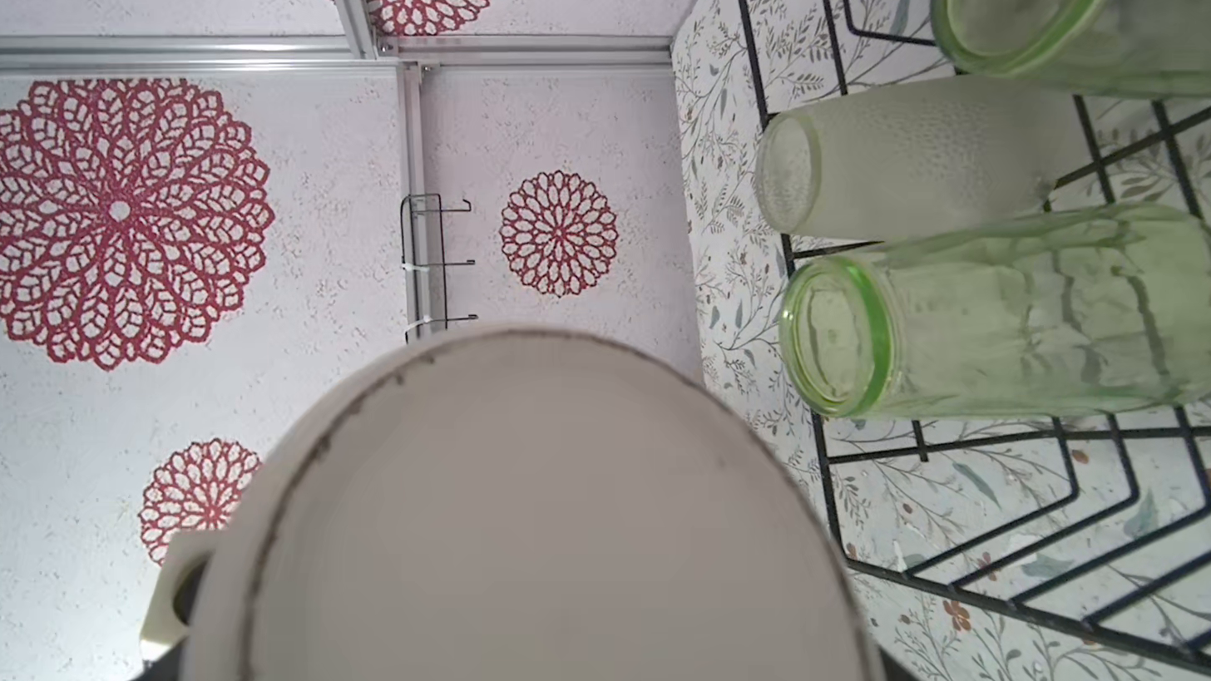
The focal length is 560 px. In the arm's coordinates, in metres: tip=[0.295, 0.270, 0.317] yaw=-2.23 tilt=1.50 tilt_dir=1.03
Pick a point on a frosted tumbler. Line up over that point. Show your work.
Frosted tumbler: at (903, 160)
Going straight down, the gripper lands: right of the picture
Gap right in the picture ≈ -0.182 m
Gap up in the picture ≈ 0.012 m
Picture right, in the arm's axes = (cos(yaw), sin(yaw)) = (cos(-2.23), sin(-2.23)) = (-0.612, -0.790)
Picture up, in the arm's axes = (-sin(yaw), cos(yaw)) = (0.790, -0.612)
Move = gap right · picture right + gap up · picture up = -0.182 · (-0.612, -0.790) + 0.012 · (0.790, -0.612) = (0.121, 0.136) m
Goal = tip + move = (0.295, 0.270) + (0.121, 0.136) = (0.416, 0.406) m
Distance to move = √(0.121² + 0.136²) = 0.182 m
Lined up before moving (within 0.02 m)? 0.182 ≥ 0.02, so no
